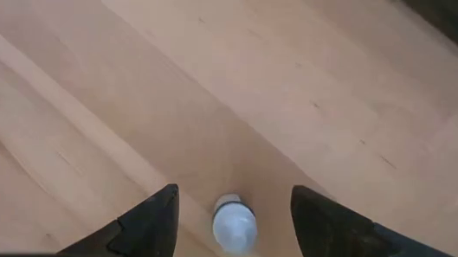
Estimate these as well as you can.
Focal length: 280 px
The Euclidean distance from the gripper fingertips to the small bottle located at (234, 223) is 0.011 m.
